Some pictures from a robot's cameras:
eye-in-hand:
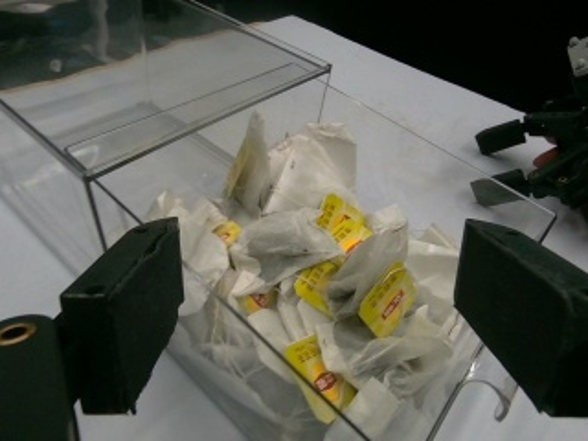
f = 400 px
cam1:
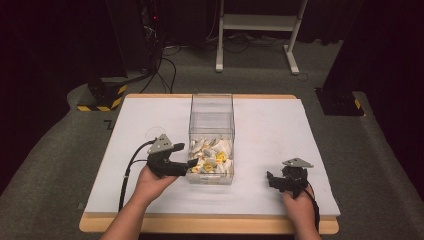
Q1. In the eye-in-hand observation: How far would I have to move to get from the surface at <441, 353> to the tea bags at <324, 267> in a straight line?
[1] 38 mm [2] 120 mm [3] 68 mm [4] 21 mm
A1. [3] 68 mm

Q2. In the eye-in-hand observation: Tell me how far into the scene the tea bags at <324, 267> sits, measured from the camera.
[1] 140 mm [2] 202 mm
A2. [2] 202 mm

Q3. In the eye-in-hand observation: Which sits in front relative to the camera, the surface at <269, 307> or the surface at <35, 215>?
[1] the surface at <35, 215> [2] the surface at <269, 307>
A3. [2] the surface at <269, 307>

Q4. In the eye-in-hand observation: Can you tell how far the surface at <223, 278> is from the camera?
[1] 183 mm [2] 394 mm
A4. [1] 183 mm

